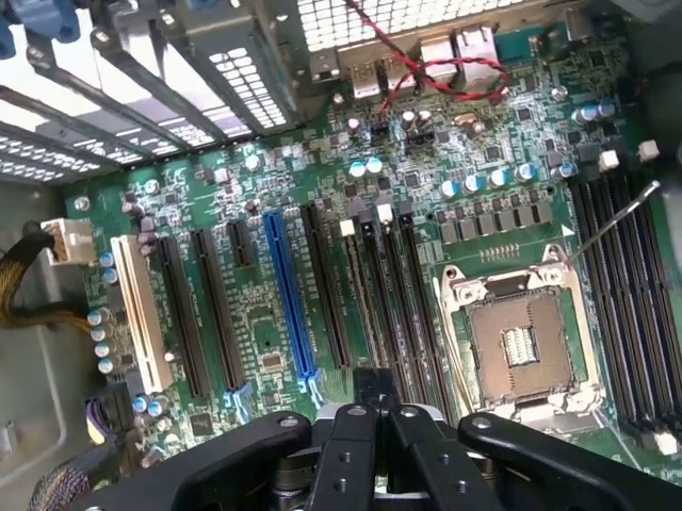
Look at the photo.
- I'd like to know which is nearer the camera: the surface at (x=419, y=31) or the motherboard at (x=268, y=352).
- The surface at (x=419, y=31).
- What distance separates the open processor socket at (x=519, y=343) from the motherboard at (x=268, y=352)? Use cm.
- Approx. 13.8 centimeters.
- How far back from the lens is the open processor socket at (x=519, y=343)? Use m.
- Approx. 0.227 meters.
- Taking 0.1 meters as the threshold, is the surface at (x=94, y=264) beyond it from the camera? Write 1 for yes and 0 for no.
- 1
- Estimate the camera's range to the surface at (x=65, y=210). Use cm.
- Approx. 23.8 centimeters.
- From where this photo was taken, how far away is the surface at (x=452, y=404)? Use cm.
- Approx. 22.9 centimeters.
